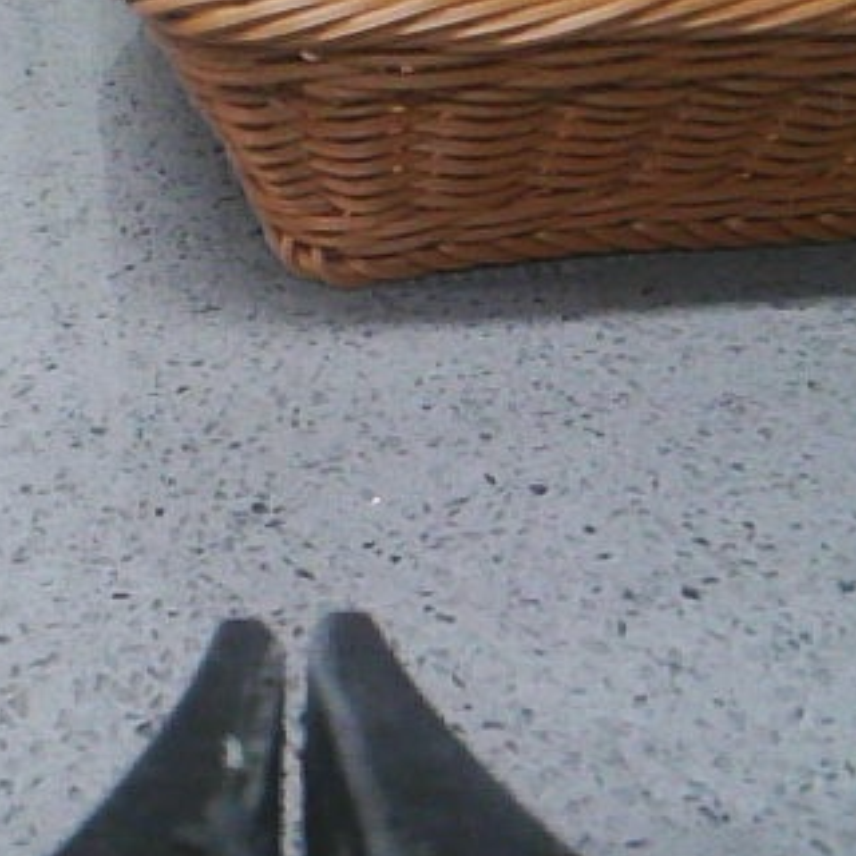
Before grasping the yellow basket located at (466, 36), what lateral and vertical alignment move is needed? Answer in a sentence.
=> In the plane normal to the approach direction, the tool must move to align with the yellow basket by 3.0 centimeters to the right and 5.3 centimeters up.
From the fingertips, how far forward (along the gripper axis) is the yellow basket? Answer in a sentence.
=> The forward distance from the fingertips along the gripper's axis to the yellow basket is 11.3 centimeters.
